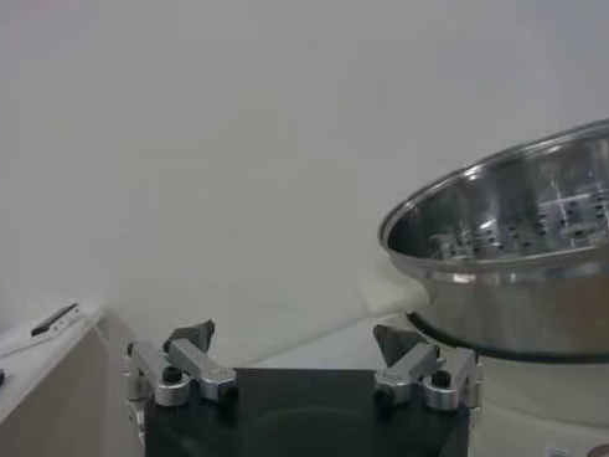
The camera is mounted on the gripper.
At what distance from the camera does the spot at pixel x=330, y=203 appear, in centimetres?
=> ~66.1 centimetres
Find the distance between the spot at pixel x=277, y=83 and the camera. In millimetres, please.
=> ~615 millimetres
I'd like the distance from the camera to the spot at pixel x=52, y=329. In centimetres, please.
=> ~60.2 centimetres
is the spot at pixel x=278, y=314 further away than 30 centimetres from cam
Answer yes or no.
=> Yes
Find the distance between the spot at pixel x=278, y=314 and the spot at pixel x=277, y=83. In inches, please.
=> ~14.8 inches
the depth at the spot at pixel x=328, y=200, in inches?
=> ~26.0 inches
